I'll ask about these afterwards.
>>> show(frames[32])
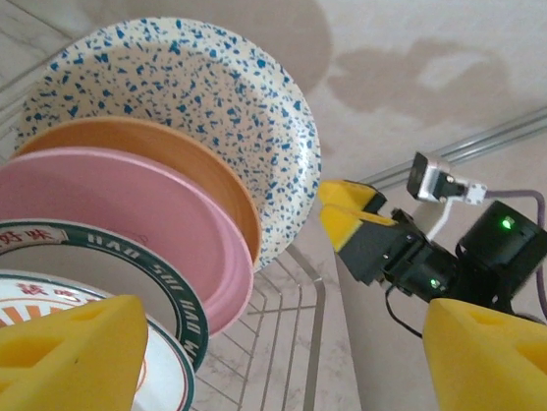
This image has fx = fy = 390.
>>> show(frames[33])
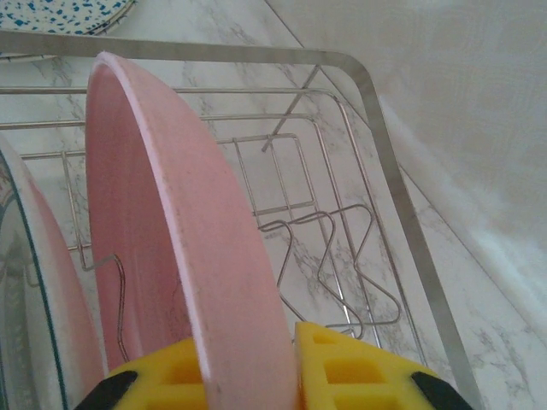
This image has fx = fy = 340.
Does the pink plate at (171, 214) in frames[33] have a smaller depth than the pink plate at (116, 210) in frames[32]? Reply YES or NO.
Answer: YES.
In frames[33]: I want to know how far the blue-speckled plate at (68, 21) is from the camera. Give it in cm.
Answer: Approximately 24.2 centimeters.
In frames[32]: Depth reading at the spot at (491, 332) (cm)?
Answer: Approximately 7.2 centimeters.
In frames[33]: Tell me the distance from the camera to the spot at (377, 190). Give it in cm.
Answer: Approximately 35.5 centimeters.
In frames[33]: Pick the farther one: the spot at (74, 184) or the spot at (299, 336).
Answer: The spot at (74, 184).
